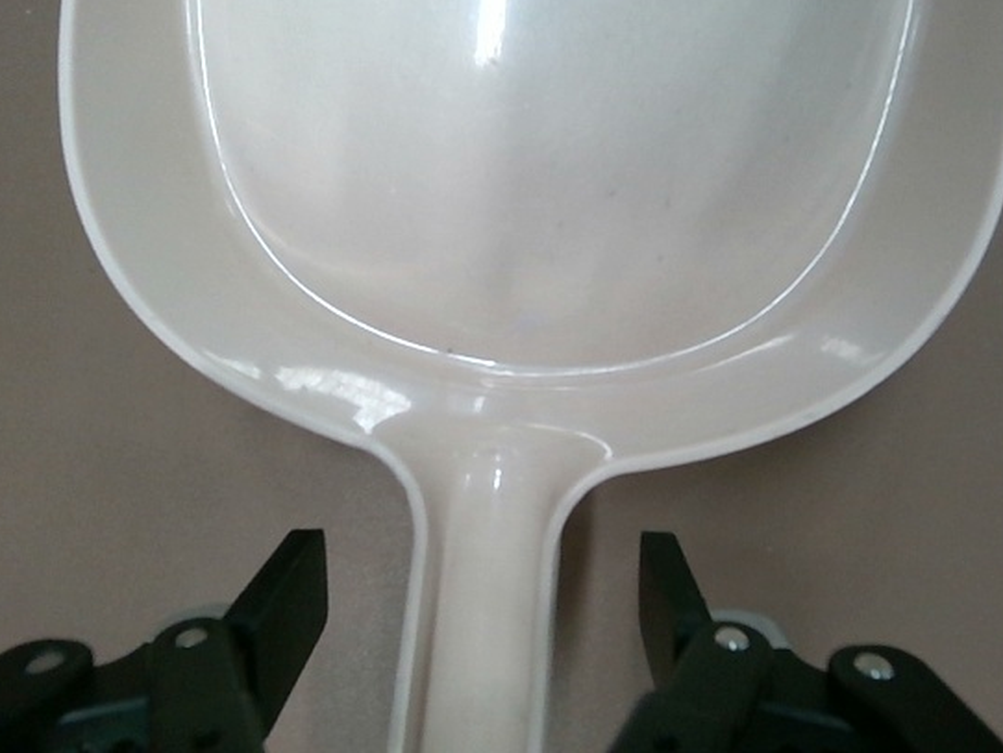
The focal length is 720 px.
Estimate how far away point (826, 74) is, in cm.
20.1
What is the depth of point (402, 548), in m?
0.210
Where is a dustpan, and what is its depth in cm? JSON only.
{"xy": [546, 180], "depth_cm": 20.3}
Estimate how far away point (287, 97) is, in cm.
20.4
